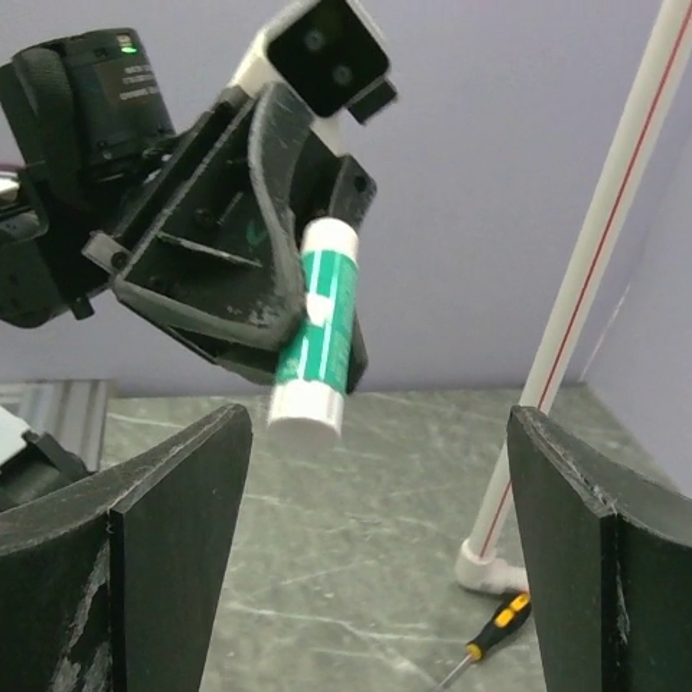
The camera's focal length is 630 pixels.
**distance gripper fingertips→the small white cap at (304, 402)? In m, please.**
about 0.024 m

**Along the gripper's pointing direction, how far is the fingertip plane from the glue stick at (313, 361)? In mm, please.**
about 24 mm

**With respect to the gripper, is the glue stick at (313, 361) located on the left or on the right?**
left

